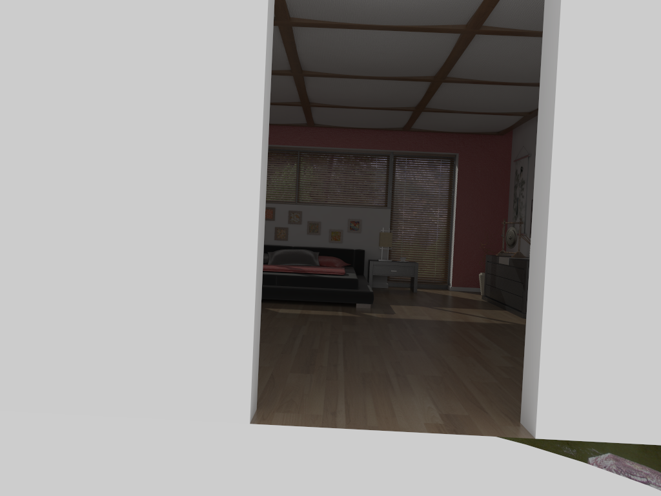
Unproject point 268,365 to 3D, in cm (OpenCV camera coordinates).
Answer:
(-37, 71, 345)

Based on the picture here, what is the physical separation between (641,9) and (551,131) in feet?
1.98

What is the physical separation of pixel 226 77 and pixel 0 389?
1.62 m

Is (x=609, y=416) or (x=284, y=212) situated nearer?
(x=609, y=416)

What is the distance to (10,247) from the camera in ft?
7.90

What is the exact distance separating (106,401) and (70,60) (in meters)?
1.44

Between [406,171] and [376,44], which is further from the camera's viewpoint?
[406,171]

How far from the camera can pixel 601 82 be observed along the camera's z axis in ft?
7.71

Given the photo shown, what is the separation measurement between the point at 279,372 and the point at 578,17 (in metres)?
2.31

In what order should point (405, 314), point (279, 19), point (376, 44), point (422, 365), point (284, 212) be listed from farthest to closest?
point (284, 212) → point (405, 314) → point (376, 44) → point (279, 19) → point (422, 365)

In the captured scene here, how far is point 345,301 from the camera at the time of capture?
6.26 metres

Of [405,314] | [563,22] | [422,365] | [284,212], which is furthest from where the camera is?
[284,212]

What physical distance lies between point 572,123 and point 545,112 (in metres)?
0.14

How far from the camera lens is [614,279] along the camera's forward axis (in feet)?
7.79

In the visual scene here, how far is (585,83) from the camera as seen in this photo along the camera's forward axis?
2352mm

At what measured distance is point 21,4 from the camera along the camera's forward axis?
2.38 m

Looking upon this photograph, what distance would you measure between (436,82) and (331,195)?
3.54m

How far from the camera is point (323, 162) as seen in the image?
8931 millimetres

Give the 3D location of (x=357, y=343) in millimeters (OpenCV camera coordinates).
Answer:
(205, 711, 4276)

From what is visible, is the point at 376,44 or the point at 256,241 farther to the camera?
the point at 376,44

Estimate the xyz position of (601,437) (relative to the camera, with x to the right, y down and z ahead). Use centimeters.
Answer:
(114, 79, 239)

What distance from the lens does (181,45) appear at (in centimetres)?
237

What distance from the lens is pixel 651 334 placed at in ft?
7.80
